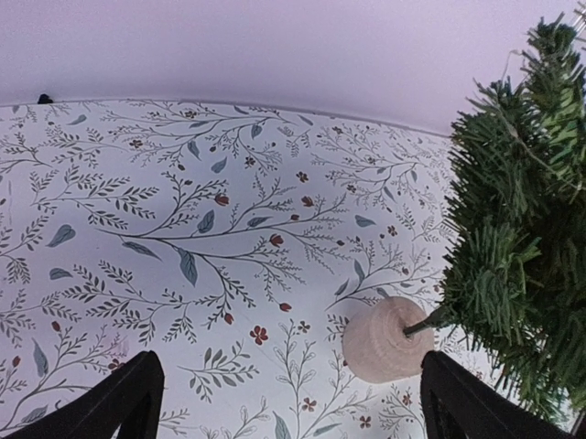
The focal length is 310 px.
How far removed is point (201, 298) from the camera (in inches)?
10.50

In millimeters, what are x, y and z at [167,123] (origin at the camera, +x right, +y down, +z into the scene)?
(-159, -119, 370)

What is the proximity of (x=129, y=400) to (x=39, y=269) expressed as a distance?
0.750 ft

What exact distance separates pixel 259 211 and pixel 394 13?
367 mm

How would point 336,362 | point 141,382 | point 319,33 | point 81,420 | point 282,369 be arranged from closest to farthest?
point 81,420 → point 141,382 → point 282,369 → point 336,362 → point 319,33

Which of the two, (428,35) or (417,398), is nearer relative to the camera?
(417,398)

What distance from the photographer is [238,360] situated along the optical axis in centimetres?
24.6

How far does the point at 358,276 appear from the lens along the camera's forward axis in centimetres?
34.5

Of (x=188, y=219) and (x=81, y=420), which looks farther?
(x=188, y=219)

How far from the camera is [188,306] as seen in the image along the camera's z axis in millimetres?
257

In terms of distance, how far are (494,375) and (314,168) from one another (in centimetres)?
39.2

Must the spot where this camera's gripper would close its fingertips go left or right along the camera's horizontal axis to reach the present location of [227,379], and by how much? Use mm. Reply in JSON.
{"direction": "left", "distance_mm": 53}

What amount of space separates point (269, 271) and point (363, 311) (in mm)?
101

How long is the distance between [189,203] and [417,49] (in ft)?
1.50

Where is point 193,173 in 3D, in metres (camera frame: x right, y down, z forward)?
(-0.110, -0.048, 0.341)

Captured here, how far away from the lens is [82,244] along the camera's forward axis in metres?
0.25

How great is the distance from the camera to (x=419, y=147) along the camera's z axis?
1.904 ft

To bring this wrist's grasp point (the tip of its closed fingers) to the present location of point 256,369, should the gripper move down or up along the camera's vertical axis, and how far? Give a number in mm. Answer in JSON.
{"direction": "down", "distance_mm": 82}

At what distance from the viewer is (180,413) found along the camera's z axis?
203mm

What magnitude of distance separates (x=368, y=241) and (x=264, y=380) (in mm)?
213

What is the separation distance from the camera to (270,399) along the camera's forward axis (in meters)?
0.24

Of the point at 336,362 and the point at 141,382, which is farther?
the point at 336,362

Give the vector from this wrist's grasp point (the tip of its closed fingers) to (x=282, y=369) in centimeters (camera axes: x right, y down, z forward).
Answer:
(-0.7, 8.6, 16.2)

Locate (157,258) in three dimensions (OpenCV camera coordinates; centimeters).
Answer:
(-12.4, 4.0, 27.1)

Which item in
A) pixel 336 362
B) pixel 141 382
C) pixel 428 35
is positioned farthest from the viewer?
pixel 428 35

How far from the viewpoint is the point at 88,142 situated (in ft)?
1.01

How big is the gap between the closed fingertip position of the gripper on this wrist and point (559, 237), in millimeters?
118
